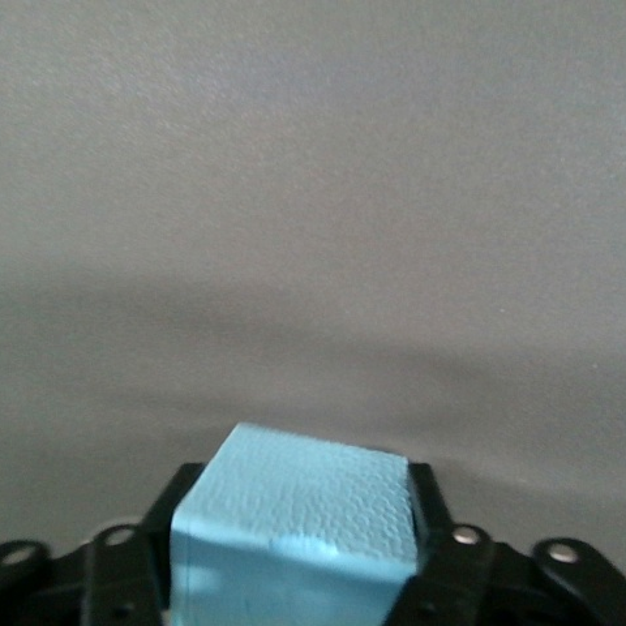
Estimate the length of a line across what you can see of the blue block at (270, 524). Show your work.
True size ≈ 5.8 cm
Opposite edges: (172, 524), (411, 524)
Size in pixels = 411 - 172 = 239 px
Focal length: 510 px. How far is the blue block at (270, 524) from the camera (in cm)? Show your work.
Depth = focal length × true size / size in pixels = 510 × 5.8 / 239 = 12.4 cm
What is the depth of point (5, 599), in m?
0.10
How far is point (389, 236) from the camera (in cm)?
15.8
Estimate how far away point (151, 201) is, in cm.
16.1
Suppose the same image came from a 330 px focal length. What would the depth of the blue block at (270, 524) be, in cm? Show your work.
Depth = focal length × true size / size in pixels = 330 × 5.8 / 239 = 8.0 cm
